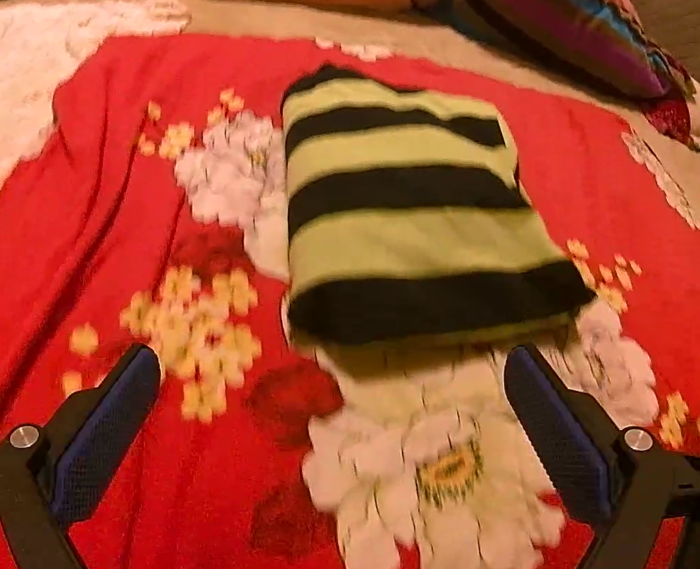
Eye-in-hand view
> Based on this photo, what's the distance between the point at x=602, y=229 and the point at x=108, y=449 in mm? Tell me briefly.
My estimate is 467 millimeters.
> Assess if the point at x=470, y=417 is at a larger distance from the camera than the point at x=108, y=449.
yes
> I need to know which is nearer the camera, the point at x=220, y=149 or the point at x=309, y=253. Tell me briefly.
The point at x=309, y=253, I think.
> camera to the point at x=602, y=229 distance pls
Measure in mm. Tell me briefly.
It's 401 millimeters away.
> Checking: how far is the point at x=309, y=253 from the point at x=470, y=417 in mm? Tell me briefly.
About 140 millimeters apart.
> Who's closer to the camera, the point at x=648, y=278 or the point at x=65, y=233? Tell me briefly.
It's the point at x=65, y=233.
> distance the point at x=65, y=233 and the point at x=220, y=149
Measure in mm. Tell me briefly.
Somewhere around 159 millimeters.
